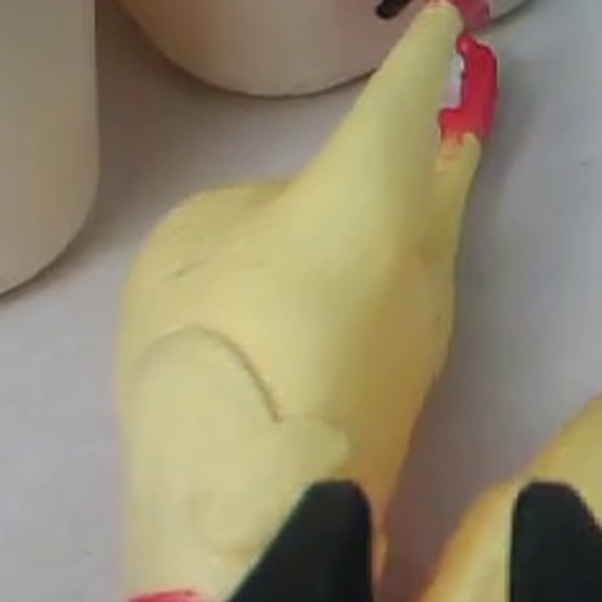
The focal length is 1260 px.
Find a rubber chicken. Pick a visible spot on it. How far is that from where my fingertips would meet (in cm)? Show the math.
Where the fingertips would meet: pixel (449, 570), depth ≈ 12.0 cm
Rubber chicken: pixel (285, 329), depth ≈ 25.7 cm
Ahead = object depth − fingertip depth = 25.7 − 12.0 = 13.7 cm
Right of the fingertips ≈ -3.1 cm
Down from the fingertips ≈ -1.3 cm
Straight-line distance = √(ahead² + right² + down²) = √(13.7² + (-3.1)² + (-1.3)²) = 14.1 cm
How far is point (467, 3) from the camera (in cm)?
36.2
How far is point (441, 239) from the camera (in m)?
0.33
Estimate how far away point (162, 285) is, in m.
0.28
